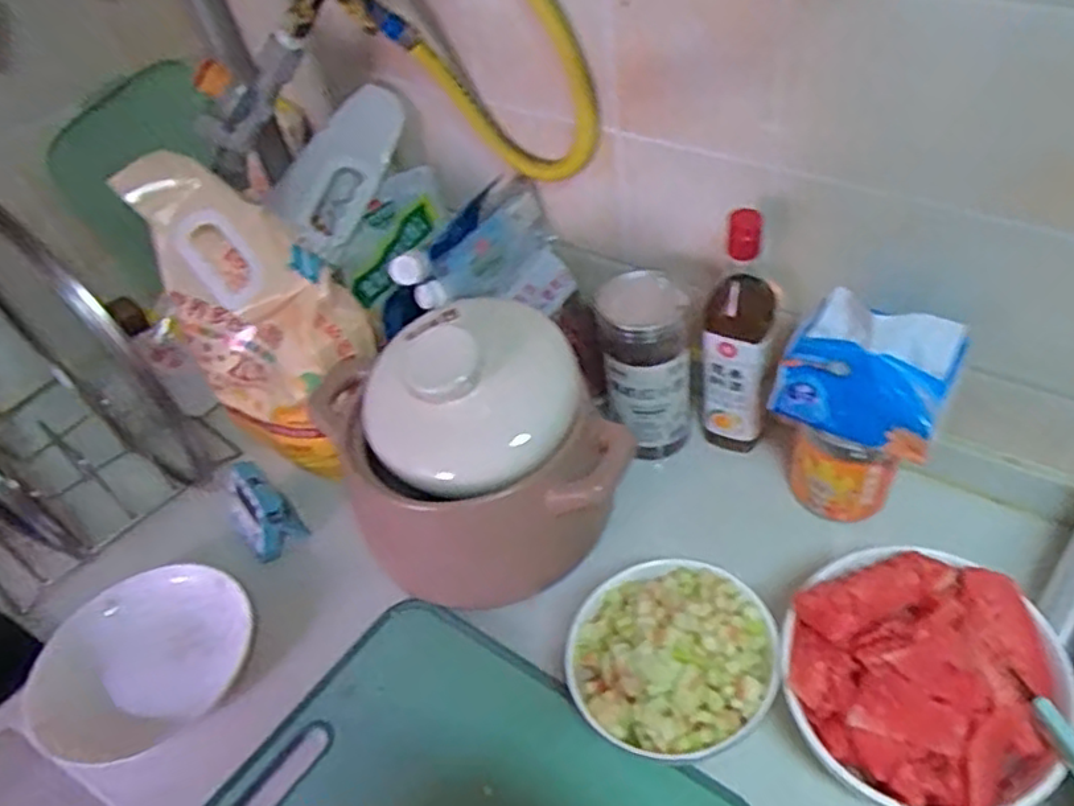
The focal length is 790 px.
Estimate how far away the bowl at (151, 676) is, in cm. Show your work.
Edges: (27, 733), (247, 593)
Real span ≈ 22.2 cm
Apparent span = sqrt((247 - 27)^2 + (733 - 593)^2) = 261 px
Distance from the camera = focal length * real span / apparent span = 790 * 22.2 / 261 = 67.2 cm
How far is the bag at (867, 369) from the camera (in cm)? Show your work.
Edges: (788, 343), (948, 397)
Real span ≈ 13.6 cm
Apparent span = sqrt((948 - 788)^2 + (397 - 343)^2) = 169 px
Distance from the camera = focal length * real span / apparent span = 790 * 13.6 / 169 = 63.6 cm
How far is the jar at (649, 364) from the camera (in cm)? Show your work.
Edges: (640, 269), (645, 458)
Real span ≈ 18.3 cm
Apparent span = sqrt((645 - 640)^2 + (458 - 269)^2) = 189 px
Distance from the camera = focal length * real span / apparent span = 790 * 18.3 / 189 = 76.5 cm
